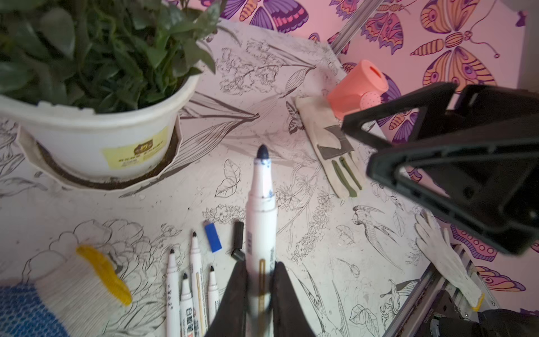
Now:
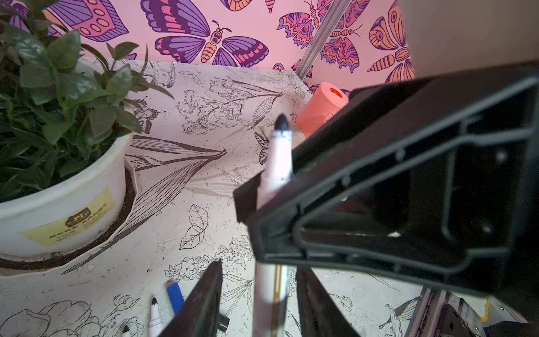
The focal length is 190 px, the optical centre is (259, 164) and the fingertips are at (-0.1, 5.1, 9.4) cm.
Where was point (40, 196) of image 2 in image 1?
[135, 114]
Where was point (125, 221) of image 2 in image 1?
[171, 163]
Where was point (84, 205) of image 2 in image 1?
[151, 137]
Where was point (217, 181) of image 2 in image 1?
[249, 142]
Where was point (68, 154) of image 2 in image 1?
[145, 85]
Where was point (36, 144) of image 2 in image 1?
[127, 68]
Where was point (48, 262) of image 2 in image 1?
[108, 185]
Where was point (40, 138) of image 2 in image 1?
[133, 62]
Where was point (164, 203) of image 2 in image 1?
[203, 154]
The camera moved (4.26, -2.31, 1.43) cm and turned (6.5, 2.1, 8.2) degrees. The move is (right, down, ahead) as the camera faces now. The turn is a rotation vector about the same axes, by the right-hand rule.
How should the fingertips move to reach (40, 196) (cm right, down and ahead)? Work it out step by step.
Match in image 1: (135, 114)
Lens distortion: small
Without the rotation = (135, 114) rotated by (-6.5, -2.1, -8.2) degrees = (123, 154)
Disparity in x = 123 − 40 = 83 px
Pixels from centre = 123 − 259 = -136 px
Depth = (focal length × move right − pixels from centre × move ahead) ÷ disparity = (190 × 4.26 − (-136) × 1.43) ÷ 83 = (809.4 − (-194.48)) ÷ 83 = 1003.88 ÷ 83 = 12.1 cm
Right of the camera = (x − centre x) × depth ÷ focal length = (40 − 259) × 12.1 ÷ 190 = -13.9 cm
Down from the camera = (y − centre y) × depth ÷ focal length = (196 − 164) × 12.1 ÷ 190 = 2.0 cm
Offset = (right, down, depth) − fingertips = (-13.9, 2.0, 12.1) − (-0.1, 5.1, 9.4) = (-13.8, -3.1, 2.7) cm
Between the fingers? no
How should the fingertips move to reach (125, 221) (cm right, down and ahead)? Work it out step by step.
Match in image 1: (171, 163)
Lens distortion: small
Without the rotation = (171, 163) rotated by (-6.5, -2.1, -8.2) degrees = (164, 198)
Disparity in x = 164 − 125 = 39 px
Pixels from centre = 164 − 259 = -95 px
Depth = (focal length × move right − pixels from centre × move ahead) ÷ disparity = (190 × 4.26 − (-95) × 1.43) ÷ 39 = (809.4 − (-135.85)) ÷ 39 = 945.25 ÷ 39 = 24.2 cm
Right of the camera ≈ -16.9 cm
Down from the camera ≈ 6.9 cm
Offset = (right, down, depth) − fingertips = (-16.9, 6.9, 24.2) − (-0.1, 5.1, 9.4) = (-16.8, 1.8, 14.8) cm
Between the fingers? no
